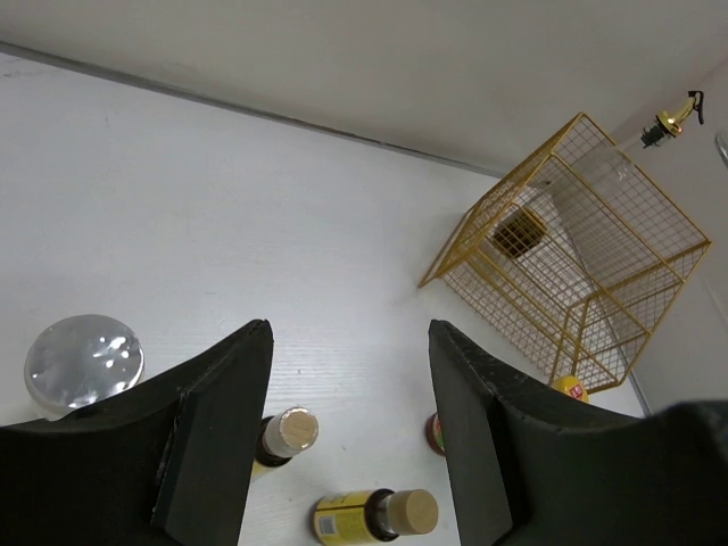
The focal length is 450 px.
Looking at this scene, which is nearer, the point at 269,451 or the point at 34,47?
the point at 269,451

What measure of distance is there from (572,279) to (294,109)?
0.573 meters

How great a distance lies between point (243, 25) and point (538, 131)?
1.817 ft

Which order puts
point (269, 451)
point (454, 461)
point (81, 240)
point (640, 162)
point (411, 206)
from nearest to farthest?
1. point (454, 461)
2. point (269, 451)
3. point (81, 240)
4. point (411, 206)
5. point (640, 162)

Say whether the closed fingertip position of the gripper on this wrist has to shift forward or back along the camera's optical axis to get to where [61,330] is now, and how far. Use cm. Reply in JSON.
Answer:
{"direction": "forward", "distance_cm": 9.7}

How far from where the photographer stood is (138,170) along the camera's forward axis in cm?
48.1

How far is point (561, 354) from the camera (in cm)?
69.3

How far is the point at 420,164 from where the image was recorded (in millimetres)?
756

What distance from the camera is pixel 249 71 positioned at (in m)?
0.578

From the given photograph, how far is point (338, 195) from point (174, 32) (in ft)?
0.895

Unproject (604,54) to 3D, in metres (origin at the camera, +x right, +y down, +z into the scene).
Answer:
(0.372, -0.353, 0.690)

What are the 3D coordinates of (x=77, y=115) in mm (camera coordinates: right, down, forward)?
(-312, -177, 475)

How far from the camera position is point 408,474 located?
0.477m

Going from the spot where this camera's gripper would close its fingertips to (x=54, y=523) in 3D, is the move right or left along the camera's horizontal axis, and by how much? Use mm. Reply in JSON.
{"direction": "left", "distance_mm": 31}

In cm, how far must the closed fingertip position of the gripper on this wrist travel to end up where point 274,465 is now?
20.8

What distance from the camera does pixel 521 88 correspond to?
28.17 inches

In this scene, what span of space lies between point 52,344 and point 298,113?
508 millimetres

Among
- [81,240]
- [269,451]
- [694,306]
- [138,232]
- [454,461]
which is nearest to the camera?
[454,461]

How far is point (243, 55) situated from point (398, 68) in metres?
0.213

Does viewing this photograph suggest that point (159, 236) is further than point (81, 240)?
Yes

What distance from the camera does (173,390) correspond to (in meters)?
0.086

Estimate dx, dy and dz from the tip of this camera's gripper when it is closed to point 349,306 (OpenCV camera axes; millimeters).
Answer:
(-15, 16, 391)

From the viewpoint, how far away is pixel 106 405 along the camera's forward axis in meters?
0.079

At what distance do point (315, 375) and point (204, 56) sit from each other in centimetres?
41.2

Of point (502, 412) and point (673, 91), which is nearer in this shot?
point (502, 412)

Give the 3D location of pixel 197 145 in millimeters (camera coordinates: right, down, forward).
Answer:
(-207, -164, 539)

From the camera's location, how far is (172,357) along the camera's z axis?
41.2 cm
